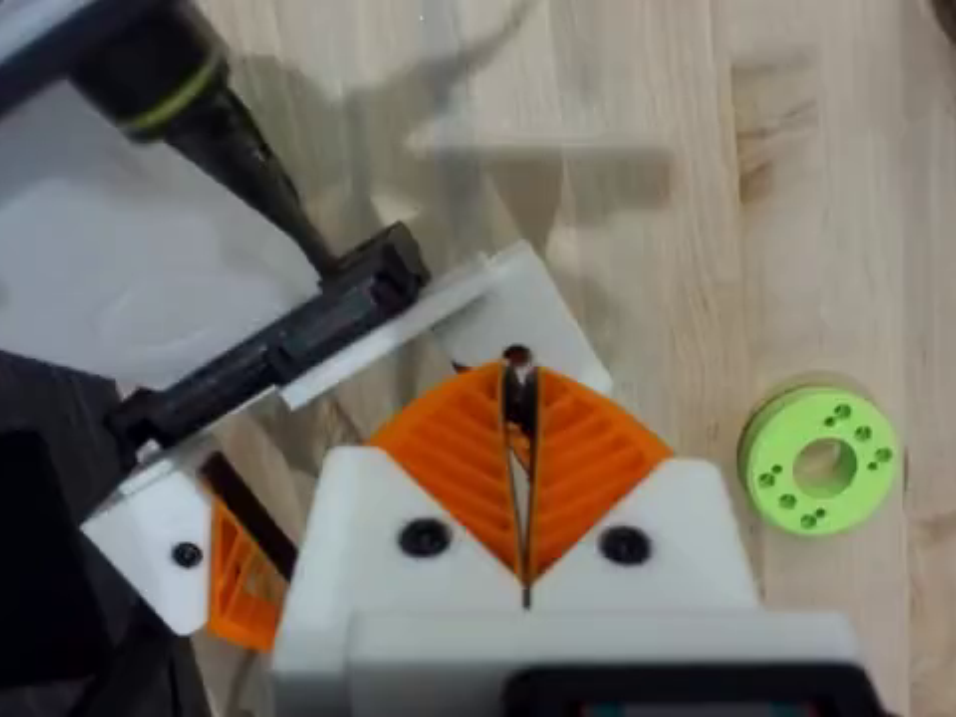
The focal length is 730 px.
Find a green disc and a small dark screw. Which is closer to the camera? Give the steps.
Green disc: pixel (819, 455), depth ≈ 43.4 cm
Small dark screw: pixel (624, 540), depth ≈ 11.9 cm
Comparison: 11.9 < 43.4
Answer: small dark screw
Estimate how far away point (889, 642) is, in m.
0.470
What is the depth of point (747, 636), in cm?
10.0
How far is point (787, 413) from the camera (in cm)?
40.9
